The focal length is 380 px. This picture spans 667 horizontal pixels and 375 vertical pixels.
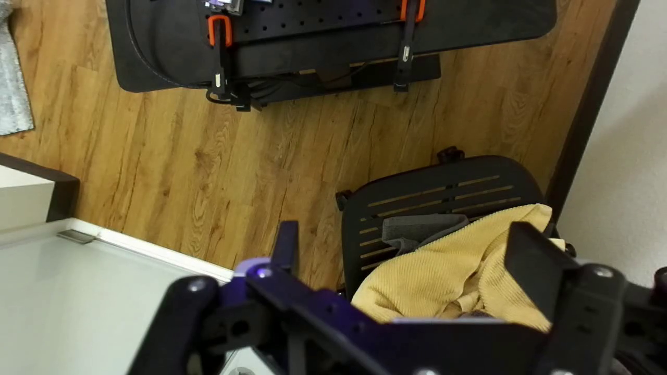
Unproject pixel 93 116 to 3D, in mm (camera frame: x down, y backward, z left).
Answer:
(-260, -1365, 857)

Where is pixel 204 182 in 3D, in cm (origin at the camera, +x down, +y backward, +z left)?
(-2.5, -136.0, 46.2)

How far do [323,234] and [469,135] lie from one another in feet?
1.95

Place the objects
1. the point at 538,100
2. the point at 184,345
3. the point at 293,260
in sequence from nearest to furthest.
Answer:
the point at 184,345
the point at 293,260
the point at 538,100

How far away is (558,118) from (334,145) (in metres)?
0.73

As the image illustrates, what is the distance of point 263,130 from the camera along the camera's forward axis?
1.32m

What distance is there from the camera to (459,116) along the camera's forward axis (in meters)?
1.27

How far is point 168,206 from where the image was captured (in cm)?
137.7

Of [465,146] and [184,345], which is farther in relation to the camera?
[465,146]

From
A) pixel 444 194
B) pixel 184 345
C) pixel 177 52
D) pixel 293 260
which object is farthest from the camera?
pixel 444 194

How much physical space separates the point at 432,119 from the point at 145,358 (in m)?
1.28

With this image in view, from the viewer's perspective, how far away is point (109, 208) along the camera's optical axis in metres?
1.40

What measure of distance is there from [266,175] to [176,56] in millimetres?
868

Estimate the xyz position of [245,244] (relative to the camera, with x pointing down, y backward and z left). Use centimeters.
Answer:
(19.6, -136.5, 31.7)

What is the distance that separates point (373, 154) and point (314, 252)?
399mm

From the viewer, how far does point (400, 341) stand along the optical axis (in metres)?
0.08

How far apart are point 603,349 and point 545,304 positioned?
0.06 metres

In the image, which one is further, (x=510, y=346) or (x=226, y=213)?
(x=226, y=213)

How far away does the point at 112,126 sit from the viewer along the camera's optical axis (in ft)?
4.47

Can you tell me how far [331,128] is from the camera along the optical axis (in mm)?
1308

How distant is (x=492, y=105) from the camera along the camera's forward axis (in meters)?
1.25

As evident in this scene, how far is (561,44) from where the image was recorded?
121.4 centimetres
